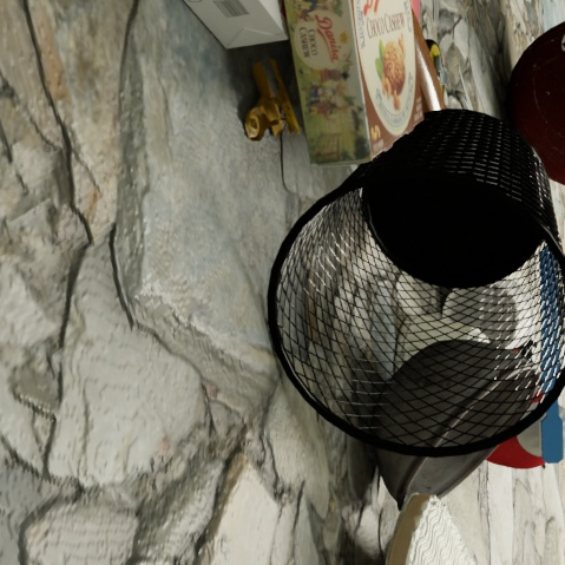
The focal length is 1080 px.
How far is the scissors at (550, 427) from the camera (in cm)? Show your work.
Edges: (542, 303), (535, 468)
Real size parallel to the image plane: about 16.4 cm
Apparent size = sqrt((542 - 535)^2 + (468 - 303)^2) = 165 px
Depth = focal length * real size / apparent size = 1080 * 16.4 / 165 = 107.3 cm
